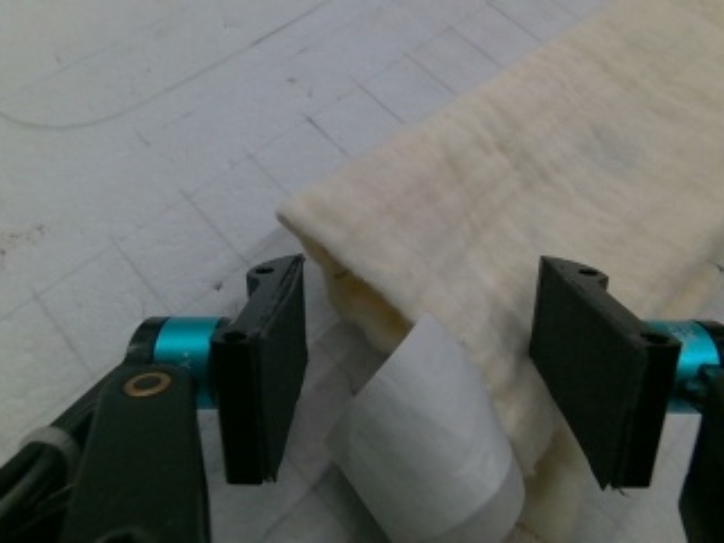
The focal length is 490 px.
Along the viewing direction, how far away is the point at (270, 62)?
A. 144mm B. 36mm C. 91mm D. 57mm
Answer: A
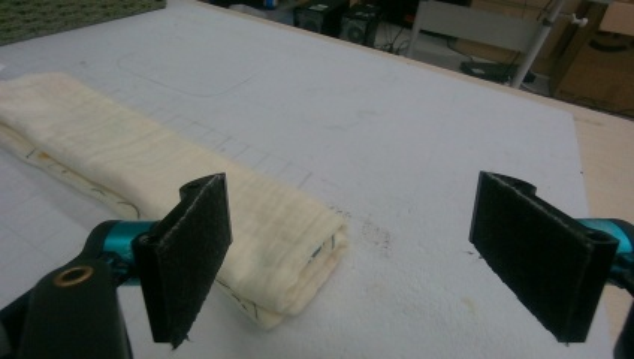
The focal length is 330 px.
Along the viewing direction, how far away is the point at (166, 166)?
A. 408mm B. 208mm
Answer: B
